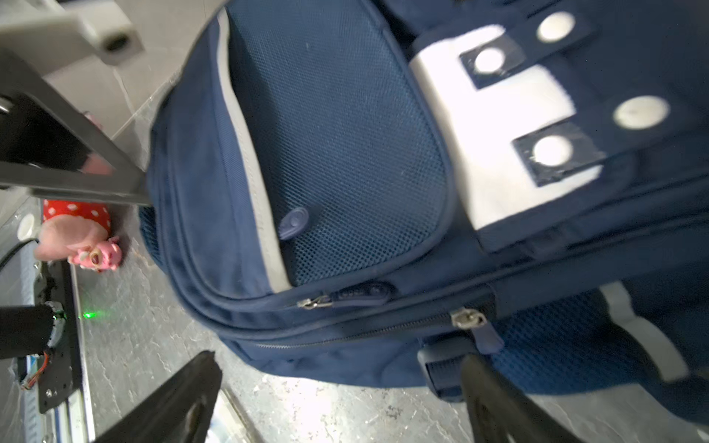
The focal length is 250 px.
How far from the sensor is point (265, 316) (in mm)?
138

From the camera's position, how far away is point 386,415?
0.200 metres

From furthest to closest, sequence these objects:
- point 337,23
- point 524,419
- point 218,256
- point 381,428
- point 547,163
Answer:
1. point 381,428
2. point 337,23
3. point 218,256
4. point 547,163
5. point 524,419

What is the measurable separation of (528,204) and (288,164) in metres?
0.123

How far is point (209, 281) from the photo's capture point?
0.137 meters

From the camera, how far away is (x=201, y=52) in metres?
0.189

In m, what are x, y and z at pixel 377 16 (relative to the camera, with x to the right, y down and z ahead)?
(0.023, -0.122, 0.158)

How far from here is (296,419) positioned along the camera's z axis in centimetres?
22.2

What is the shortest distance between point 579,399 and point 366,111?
0.731 ft

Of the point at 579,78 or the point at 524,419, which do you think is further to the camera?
the point at 579,78

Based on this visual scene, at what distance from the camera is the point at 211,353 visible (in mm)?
91

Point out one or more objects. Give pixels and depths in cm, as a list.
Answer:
- plush toy (82,237): 32.5 cm
- student bag (345,153): 13.9 cm

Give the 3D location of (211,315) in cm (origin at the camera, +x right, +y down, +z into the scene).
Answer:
(-7.5, 5.1, 14.3)

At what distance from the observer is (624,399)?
0.157 metres

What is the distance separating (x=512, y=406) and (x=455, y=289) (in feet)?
0.190

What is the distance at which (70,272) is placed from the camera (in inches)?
15.19

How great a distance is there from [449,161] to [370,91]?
0.200ft
